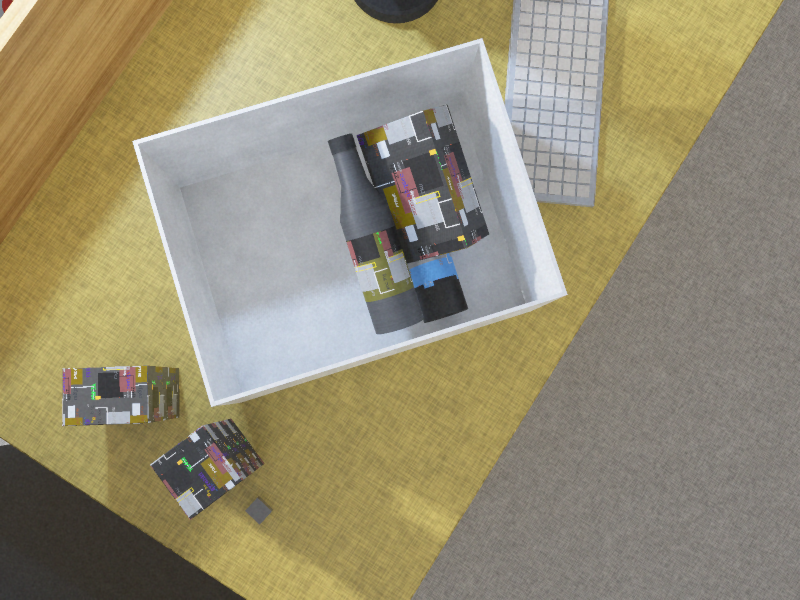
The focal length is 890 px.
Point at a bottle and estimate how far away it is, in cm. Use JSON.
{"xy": [374, 244], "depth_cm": 101.7}
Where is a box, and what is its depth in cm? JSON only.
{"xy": [120, 395], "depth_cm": 99.5}
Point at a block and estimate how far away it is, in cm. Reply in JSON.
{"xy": [259, 510], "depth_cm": 113.5}
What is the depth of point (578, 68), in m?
1.203
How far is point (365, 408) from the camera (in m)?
1.168
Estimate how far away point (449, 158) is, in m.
1.028
